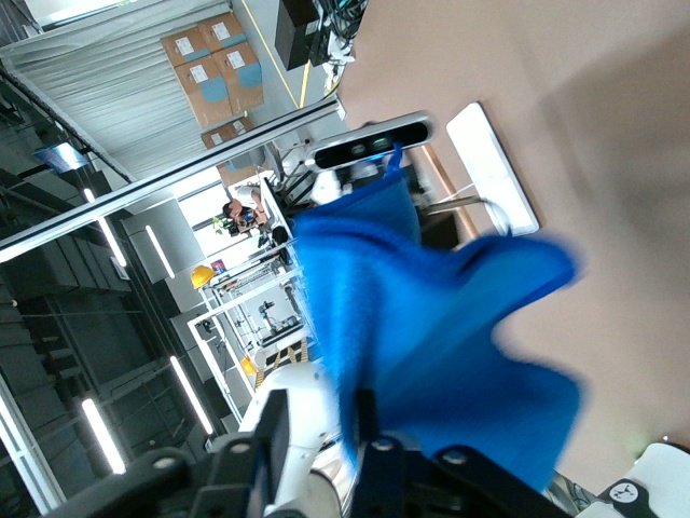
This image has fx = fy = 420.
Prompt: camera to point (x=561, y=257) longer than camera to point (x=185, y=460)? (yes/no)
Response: yes

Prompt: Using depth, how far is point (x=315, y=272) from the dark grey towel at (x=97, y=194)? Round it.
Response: not in this picture

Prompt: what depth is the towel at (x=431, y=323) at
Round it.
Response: 16 cm

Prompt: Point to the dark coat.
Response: no dark coat in view

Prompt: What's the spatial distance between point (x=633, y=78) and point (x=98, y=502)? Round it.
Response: 57 cm

